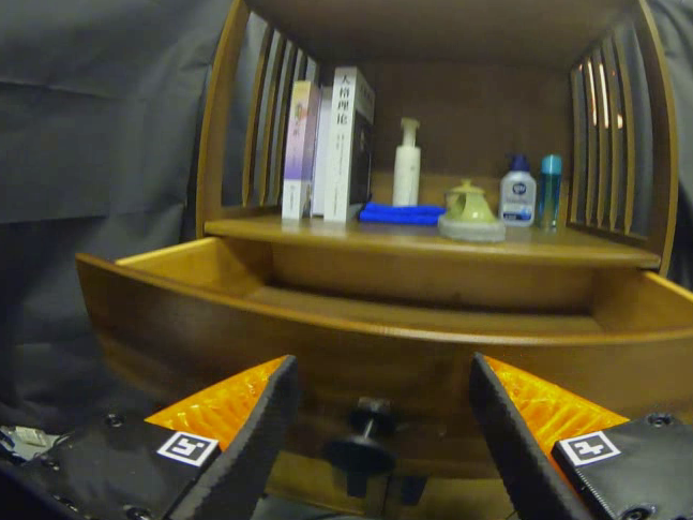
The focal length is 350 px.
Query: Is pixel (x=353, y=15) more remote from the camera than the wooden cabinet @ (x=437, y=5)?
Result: yes
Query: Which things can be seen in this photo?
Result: A wooden cabinet with a drawer, books, a blue cloth, a white pump bottle, a pale green lidded item, two other bottles, a dark curtain and two gripper fingers are in view.
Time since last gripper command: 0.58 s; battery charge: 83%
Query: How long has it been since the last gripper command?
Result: It has been 0.58 s since the last gripper command.
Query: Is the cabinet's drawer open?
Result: Yes, it's open.
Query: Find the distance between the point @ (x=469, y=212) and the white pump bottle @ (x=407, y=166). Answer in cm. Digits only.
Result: 23.1
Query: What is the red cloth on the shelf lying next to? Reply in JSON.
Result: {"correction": "The cloth on the shelf is blue, not red.", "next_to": "the upright books"}
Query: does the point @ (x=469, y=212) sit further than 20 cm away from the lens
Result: yes
